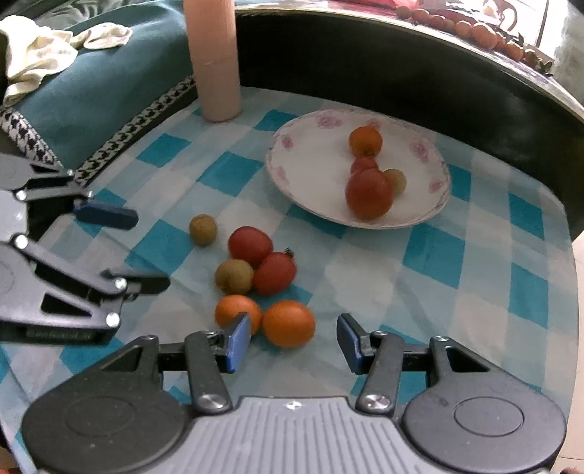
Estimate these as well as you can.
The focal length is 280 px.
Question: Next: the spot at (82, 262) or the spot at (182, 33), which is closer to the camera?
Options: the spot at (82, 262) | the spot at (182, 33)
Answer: the spot at (82, 262)

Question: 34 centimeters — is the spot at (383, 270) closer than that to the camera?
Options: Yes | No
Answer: Yes

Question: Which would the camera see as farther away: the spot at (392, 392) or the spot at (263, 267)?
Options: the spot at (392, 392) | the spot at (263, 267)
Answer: the spot at (263, 267)

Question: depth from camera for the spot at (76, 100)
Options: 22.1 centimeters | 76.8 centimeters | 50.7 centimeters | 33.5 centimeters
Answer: 22.1 centimeters

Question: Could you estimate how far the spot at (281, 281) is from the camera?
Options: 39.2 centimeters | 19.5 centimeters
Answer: 19.5 centimeters

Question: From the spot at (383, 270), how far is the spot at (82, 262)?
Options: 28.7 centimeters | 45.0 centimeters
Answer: 28.7 centimeters

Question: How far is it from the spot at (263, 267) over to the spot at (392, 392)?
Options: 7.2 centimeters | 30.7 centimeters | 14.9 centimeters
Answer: 14.9 centimeters

